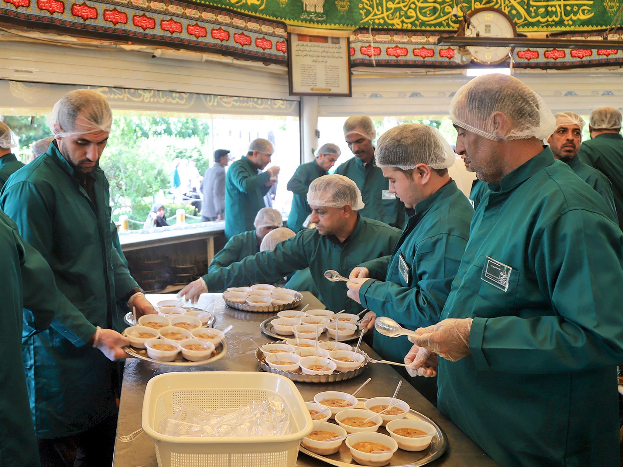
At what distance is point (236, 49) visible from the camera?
6059mm

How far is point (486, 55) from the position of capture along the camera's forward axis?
6.56 meters

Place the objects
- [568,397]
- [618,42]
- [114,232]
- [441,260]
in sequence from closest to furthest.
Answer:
[568,397] → [441,260] → [114,232] → [618,42]

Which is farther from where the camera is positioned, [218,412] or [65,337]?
[65,337]

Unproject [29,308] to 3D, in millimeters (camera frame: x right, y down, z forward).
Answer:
(-955, 255, 1965)

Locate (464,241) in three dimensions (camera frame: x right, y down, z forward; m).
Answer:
(0.58, 0.03, 2.17)

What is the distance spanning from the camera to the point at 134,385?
6.85 ft

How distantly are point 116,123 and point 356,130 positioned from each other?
8.48 ft

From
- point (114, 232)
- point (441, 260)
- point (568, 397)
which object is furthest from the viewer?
point (114, 232)

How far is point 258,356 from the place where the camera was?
88.8 inches

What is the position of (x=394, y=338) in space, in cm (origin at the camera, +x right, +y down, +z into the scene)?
(36, 45, 247)

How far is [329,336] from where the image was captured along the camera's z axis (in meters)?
2.55

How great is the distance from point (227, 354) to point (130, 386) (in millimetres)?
441

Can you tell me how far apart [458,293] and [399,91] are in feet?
20.2

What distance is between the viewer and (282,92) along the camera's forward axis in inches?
269

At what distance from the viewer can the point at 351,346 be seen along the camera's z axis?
239 cm

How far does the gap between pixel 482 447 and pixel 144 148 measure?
5.37m

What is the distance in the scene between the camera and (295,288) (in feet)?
13.3

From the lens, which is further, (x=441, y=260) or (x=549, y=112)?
(x=441, y=260)

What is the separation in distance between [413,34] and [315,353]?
6.10 metres

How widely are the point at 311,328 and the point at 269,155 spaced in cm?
369

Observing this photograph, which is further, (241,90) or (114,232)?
(241,90)

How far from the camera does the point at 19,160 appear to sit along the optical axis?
190 inches
